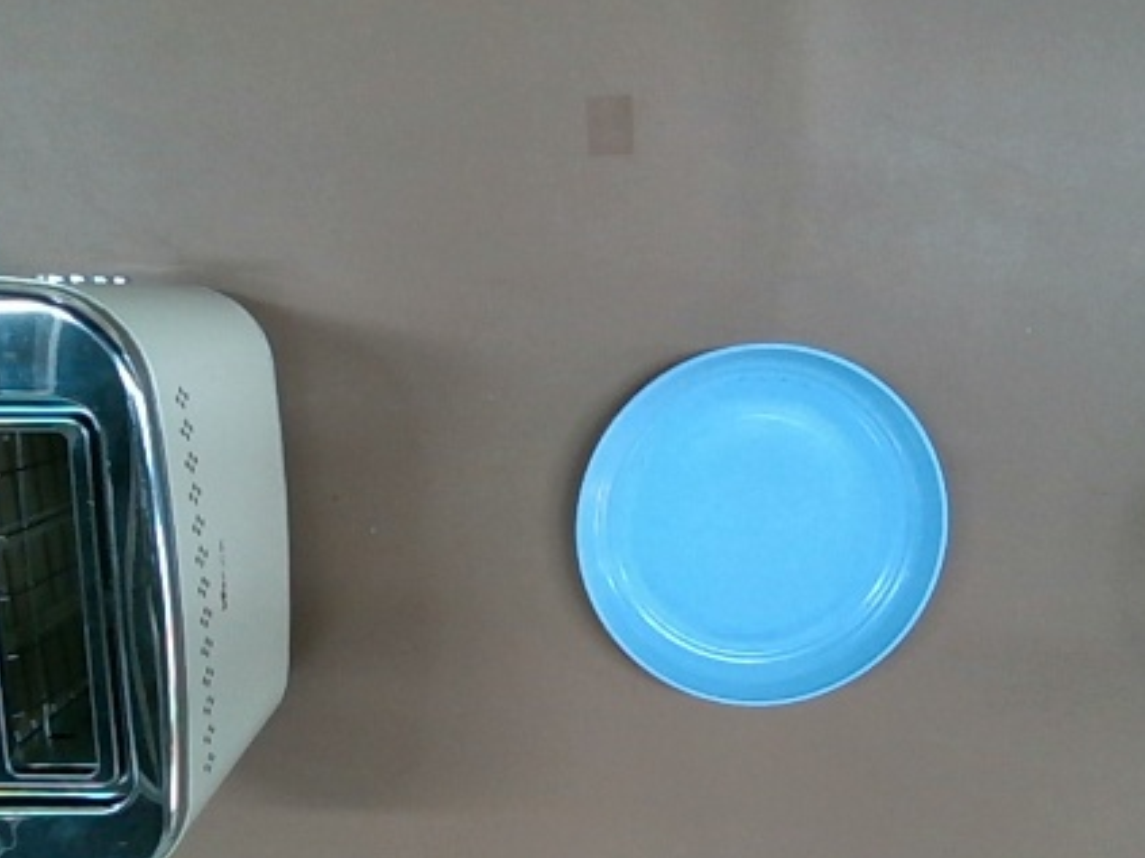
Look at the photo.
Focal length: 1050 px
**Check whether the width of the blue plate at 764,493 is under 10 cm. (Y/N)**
N

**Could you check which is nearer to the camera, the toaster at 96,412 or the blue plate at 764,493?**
The toaster

